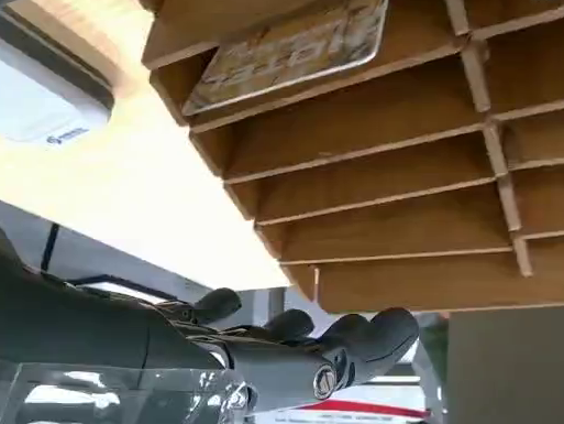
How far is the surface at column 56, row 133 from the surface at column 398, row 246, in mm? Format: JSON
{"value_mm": 232}
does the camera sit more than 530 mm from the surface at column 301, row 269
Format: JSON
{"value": false}
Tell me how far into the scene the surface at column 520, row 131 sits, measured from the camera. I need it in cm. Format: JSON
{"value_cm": 15.2}
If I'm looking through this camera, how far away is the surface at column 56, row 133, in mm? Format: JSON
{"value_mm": 307}
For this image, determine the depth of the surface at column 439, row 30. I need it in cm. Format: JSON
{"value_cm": 13.3}
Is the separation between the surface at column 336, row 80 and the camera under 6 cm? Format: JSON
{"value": false}
